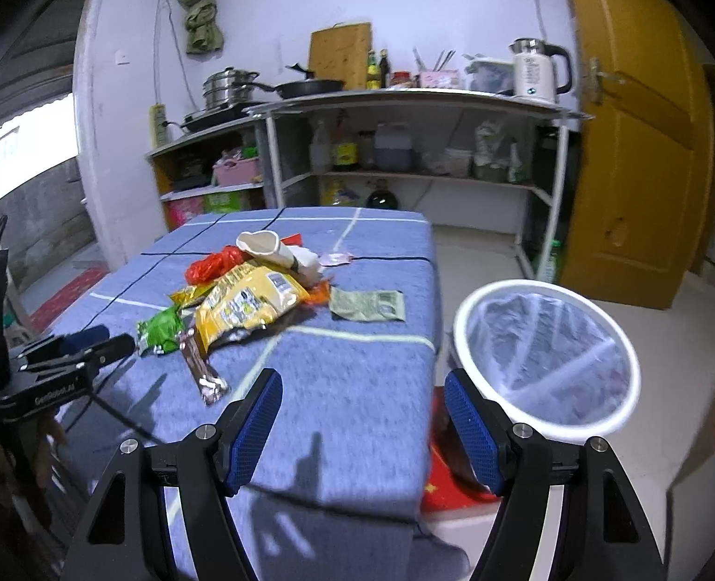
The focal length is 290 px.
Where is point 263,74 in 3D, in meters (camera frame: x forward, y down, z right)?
(1.137, -1.152, -0.499)

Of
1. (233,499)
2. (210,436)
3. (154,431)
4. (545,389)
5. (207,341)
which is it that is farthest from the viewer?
(545,389)

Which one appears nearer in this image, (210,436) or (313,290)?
(210,436)

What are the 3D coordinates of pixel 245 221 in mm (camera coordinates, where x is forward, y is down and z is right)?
(568, -148, -239)

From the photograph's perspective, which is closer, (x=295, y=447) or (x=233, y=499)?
(x=233, y=499)

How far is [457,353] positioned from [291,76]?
150.2cm

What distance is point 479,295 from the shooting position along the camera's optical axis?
331mm

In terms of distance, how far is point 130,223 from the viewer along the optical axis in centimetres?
103.3

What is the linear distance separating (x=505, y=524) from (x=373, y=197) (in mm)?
1298

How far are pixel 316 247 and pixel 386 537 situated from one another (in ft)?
1.25

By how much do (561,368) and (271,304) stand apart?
0.38 meters

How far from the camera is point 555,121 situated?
86.9 centimetres

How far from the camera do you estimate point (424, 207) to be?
1332 mm

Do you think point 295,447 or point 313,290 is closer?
point 295,447

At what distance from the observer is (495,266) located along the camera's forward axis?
1193mm

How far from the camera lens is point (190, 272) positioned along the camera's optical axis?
1.087 ft

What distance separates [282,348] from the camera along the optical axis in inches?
9.85

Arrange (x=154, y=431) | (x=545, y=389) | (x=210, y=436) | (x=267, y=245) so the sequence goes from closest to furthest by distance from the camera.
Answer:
(x=210, y=436) < (x=154, y=431) < (x=267, y=245) < (x=545, y=389)

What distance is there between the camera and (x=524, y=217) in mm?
1155

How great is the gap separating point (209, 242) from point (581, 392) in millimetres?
658

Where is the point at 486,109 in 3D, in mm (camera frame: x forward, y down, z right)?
(824, -676, 470)

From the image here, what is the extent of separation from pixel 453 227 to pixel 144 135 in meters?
1.61

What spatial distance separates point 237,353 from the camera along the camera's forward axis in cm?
24.5
